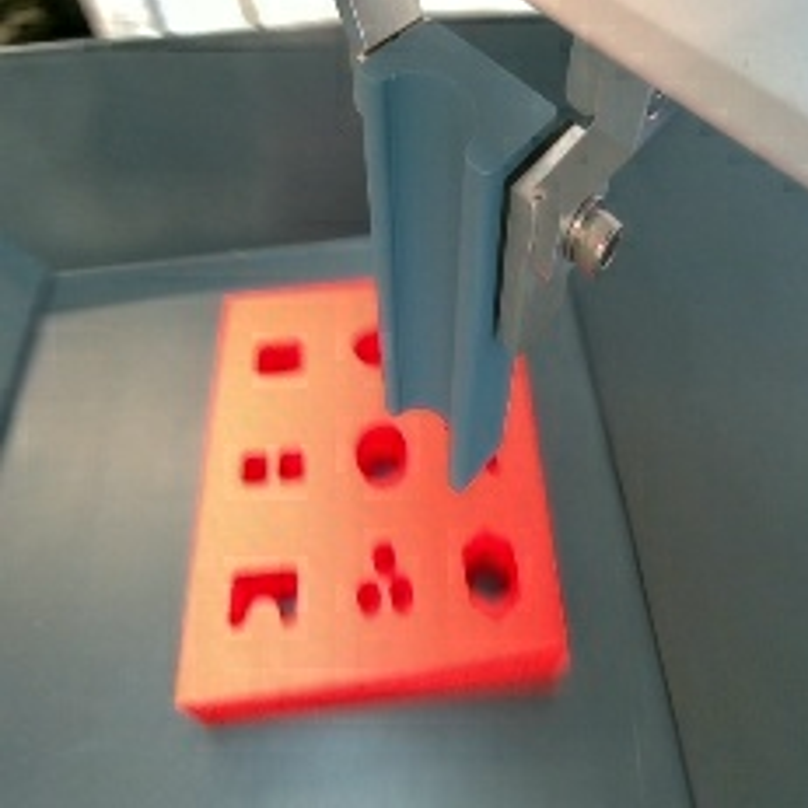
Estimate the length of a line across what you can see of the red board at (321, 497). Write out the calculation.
True span ≈ 22.9 cm
Edge pixels: (201, 511), (542, 473)
Span in the image = √((542 - 201)² + (511 - 473)²) = 343 px
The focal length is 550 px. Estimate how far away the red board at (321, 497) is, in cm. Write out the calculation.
Depth = focal length × true span / span in the image = 550 × 22.9 / 343 = 36.7 cm
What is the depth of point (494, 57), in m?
0.461
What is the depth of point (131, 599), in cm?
38.4
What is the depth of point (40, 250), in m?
0.501
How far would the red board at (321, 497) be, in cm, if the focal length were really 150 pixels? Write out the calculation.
Depth = focal length × true span / span in the image = 150 × 22.9 / 343 = 10.0 cm
